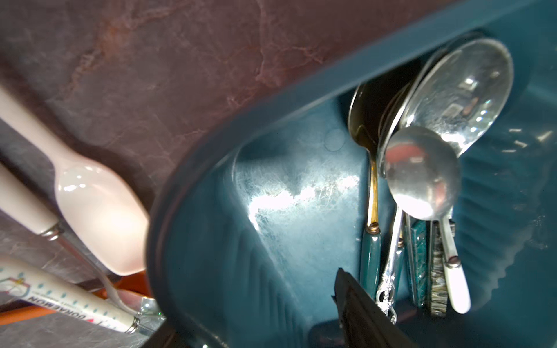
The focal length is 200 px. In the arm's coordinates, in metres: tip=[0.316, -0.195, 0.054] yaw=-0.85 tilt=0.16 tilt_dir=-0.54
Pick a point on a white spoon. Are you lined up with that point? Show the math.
White spoon: at (99, 204)
Spot straight below the gripper: (267, 228)
Gap right in the picture ≈ -0.084 m
Gap up in the picture ≈ 0.033 m
Picture right, in the arm's axes = (cos(yaw), sin(yaw)) = (cos(-0.85), sin(-0.85)) = (0.660, -0.751)
Picture up, in the arm's axes = (-sin(yaw), cos(yaw)) = (0.751, 0.660)
Move = gap right × picture right + gap up × picture up = -0.084 × (0.660, -0.751) + 0.033 × (0.751, 0.660) = (-0.031, 0.085) m
Goal = tip + move = (0.316, -0.195) + (-0.031, 0.085) = (0.285, -0.110) m
Length of the move = √((-0.031)² + 0.085²) = 0.090 m
Lined up (within 0.02 m)? 0.090 ≥ 0.02, so no
